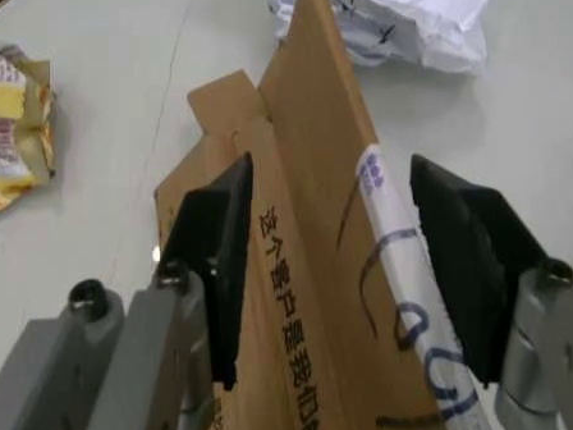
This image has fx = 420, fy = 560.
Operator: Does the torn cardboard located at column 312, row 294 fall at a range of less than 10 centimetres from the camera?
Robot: Nope.
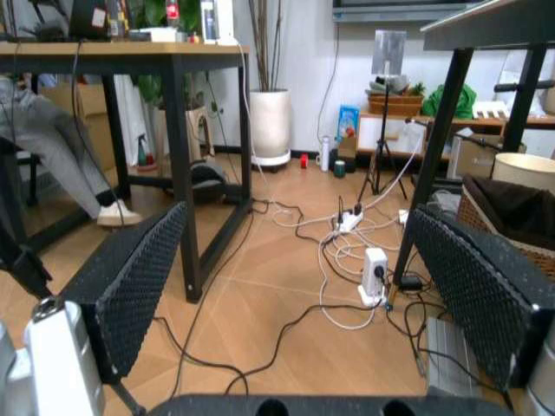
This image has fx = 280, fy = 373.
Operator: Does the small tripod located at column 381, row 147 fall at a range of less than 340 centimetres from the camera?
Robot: Yep.
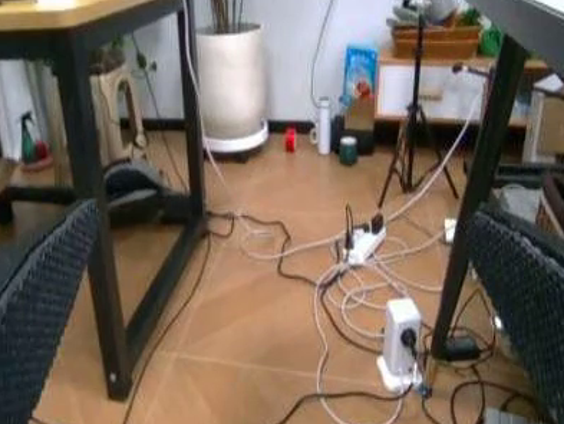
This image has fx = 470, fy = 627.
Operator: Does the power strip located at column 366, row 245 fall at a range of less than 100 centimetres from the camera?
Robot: Nope.
